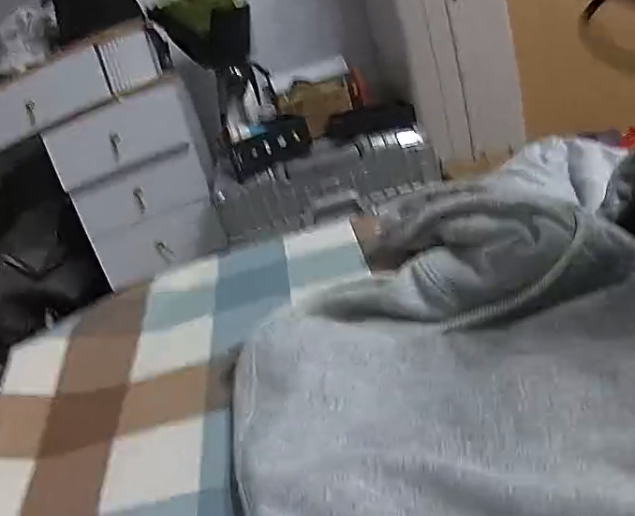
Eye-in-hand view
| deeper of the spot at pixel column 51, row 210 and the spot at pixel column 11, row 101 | spot at pixel column 51, row 210 |
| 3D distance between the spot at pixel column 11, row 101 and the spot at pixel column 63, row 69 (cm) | 14 |
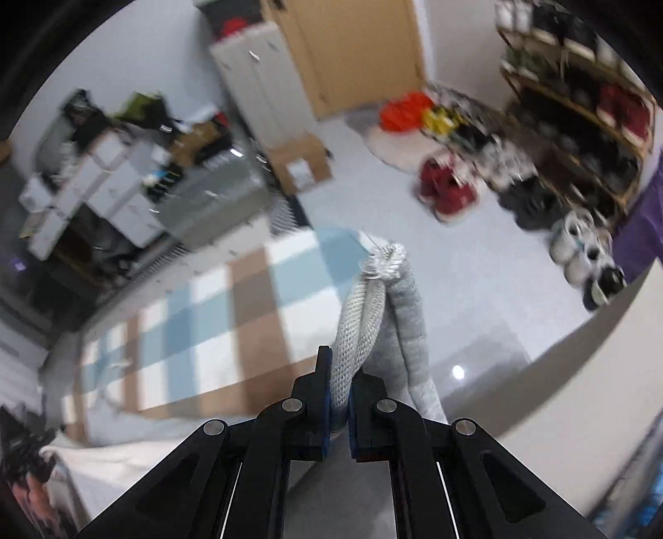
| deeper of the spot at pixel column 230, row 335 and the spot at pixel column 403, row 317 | spot at pixel column 230, row 335 |
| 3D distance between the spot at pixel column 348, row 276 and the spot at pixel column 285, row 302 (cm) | 7 |
